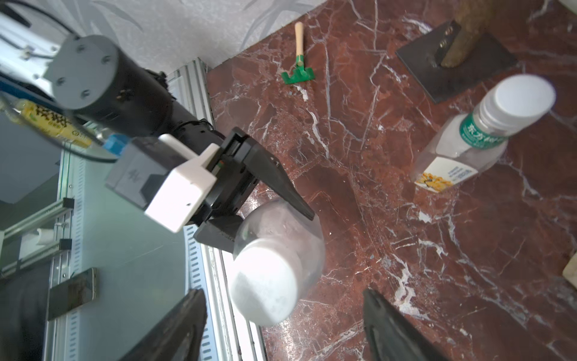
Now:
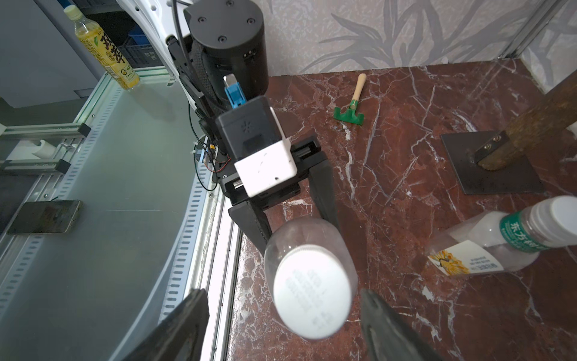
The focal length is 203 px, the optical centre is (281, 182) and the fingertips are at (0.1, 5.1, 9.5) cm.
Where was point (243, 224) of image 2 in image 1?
[212, 240]
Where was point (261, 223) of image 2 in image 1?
[227, 232]
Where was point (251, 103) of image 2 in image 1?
[125, 151]
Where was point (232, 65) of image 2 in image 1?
[119, 108]
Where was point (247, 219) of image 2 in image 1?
[213, 235]
